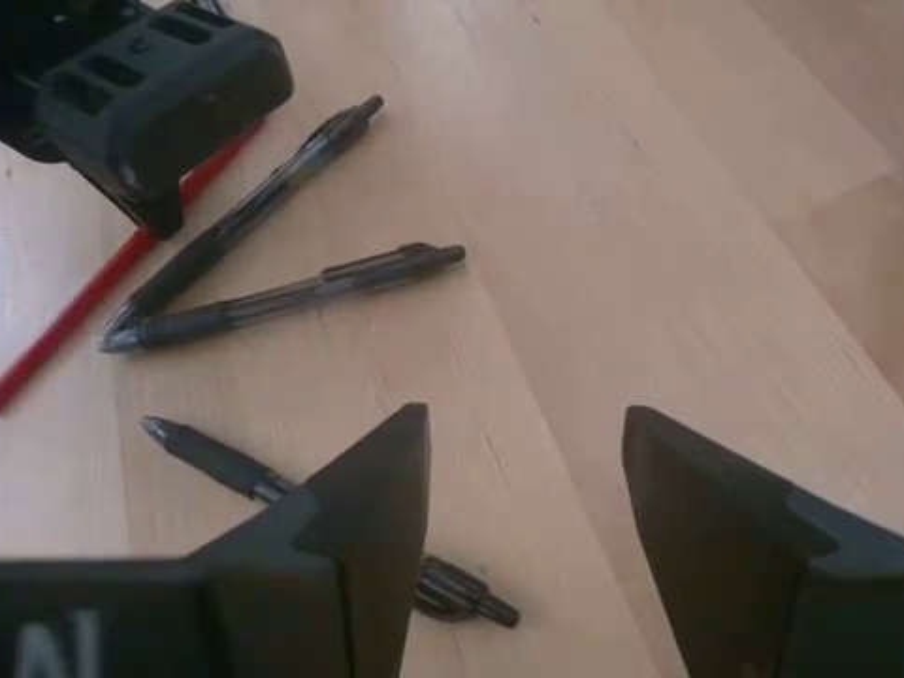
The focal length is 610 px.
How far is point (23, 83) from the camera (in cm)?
17.1
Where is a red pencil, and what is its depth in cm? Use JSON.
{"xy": [0, 392], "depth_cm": 23.3}
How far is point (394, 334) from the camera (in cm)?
20.9
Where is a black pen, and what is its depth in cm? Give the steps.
Pixel: (343, 129)
Endpoints: (109, 333), (379, 98)
Span in the image = √((379 - 109)² + (333 - 98)²) = 358 px
Physical span ≈ 14.0 cm
Depth = focal length · physical span / span in the image = 610 · 14.0 / 358 = 23.9 cm
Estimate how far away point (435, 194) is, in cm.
23.1
